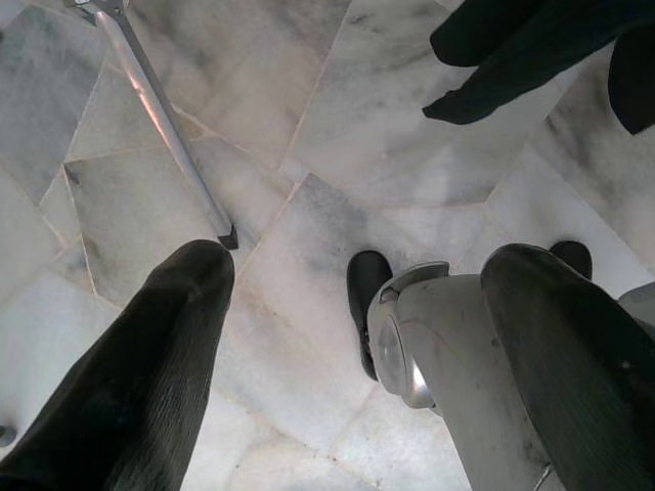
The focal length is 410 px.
Query: Need depth of the spot at pixel (x=404, y=57) from the camera. Report lengths in cm.
Result: About 61.7 cm.
Query: Please tell me the depth of the spot at pixel (x=342, y=443) as seen from the camera. Report lengths in cm.
Result: About 63.1 cm.
Query: Camera-to-spot at pixel (x=552, y=284) range (cm)?
Result: About 7.9 cm.
Query: how far is the spot at pixel (x=328, y=80) from the spot at pixel (x=404, y=57) in real life
Report lengths in cm.
Result: About 12.0 cm.
Query: So is the spot at pixel (x=78, y=184) further from the camera than 100 cm, would you say? Reply YES or NO.
Result: NO.
Query: So how far away from us is the spot at pixel (x=328, y=80) in this picture (cm)?
Result: About 62.0 cm.
